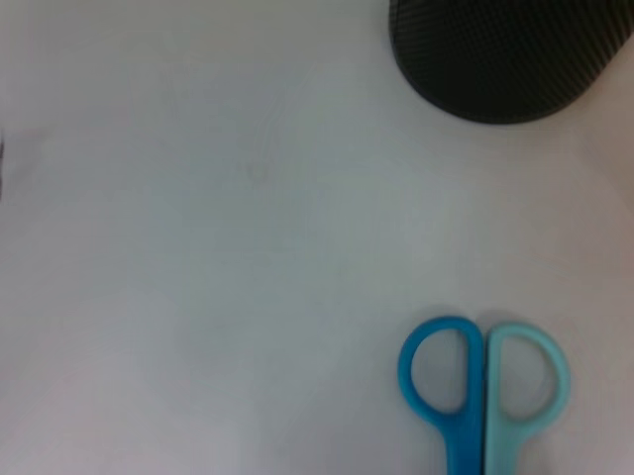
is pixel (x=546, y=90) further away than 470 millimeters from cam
No.
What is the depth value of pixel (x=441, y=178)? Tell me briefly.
The camera is separated from pixel (x=441, y=178) by 208 millimeters.
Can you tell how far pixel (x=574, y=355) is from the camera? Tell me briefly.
Along the camera's viewing axis, pixel (x=574, y=355) is 193 millimeters out.
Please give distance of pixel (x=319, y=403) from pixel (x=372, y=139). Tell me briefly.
The real-world distance between pixel (x=319, y=403) and pixel (x=372, y=139) is approximately 92 millimeters.
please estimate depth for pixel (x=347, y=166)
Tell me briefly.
The distance between the lens and pixel (x=347, y=166) is 211 millimeters.
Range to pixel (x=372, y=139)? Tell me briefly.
Looking through the camera, pixel (x=372, y=139) is about 212 millimeters away.
